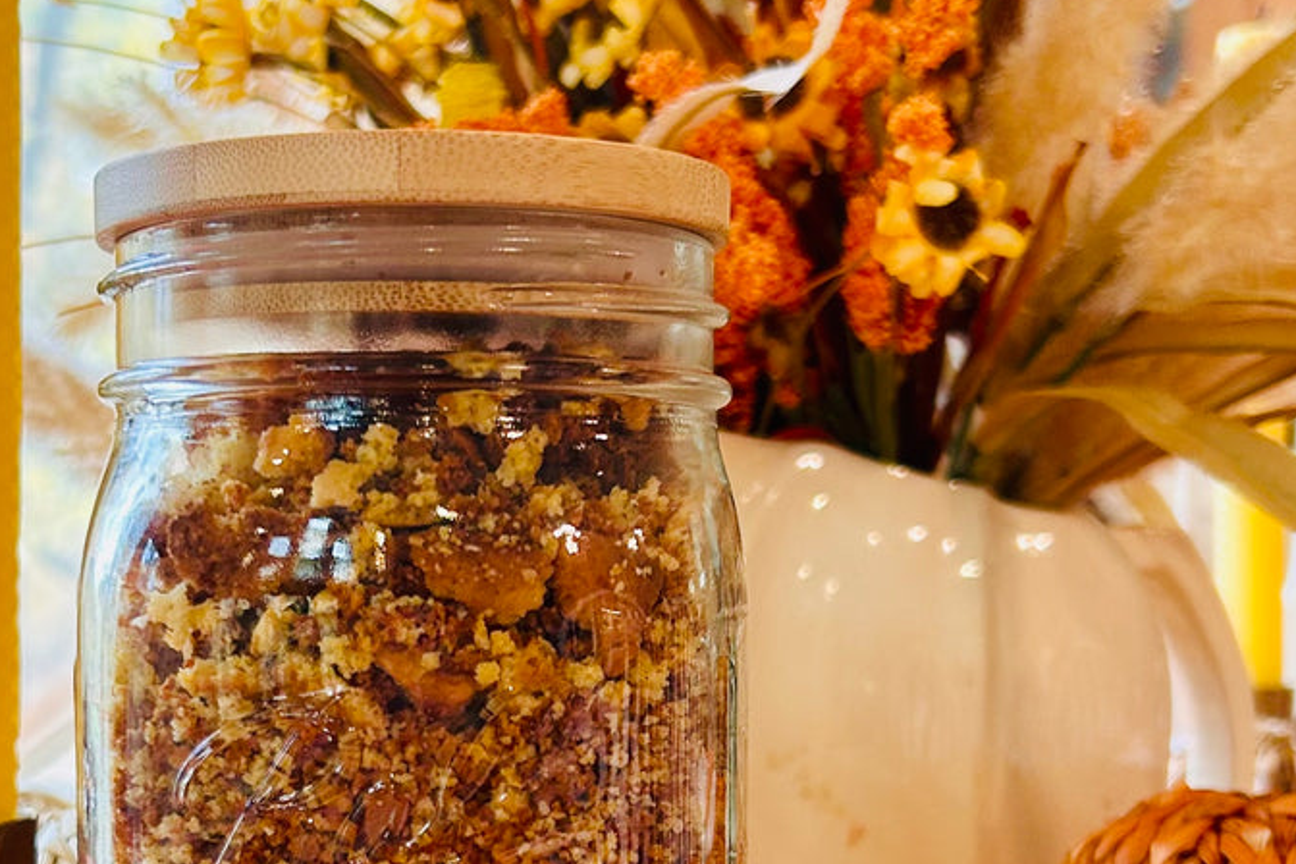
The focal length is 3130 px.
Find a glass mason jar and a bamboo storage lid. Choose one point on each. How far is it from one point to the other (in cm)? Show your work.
Glass mason jar: at (407, 834), depth ≈ 41.6 cm
Bamboo storage lid: at (415, 180), depth ≈ 41.6 cm
Gap across the image ≈ 8.7 cm
Depth gap = 41.6 − 41.6 = 0.0 cm
Total distance = √(gap across the image² + depth gap²) = √(8.7² + 0.0²) = 8.7 cm
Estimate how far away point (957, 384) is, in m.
0.597
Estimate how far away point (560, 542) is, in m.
0.421
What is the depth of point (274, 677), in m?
0.418
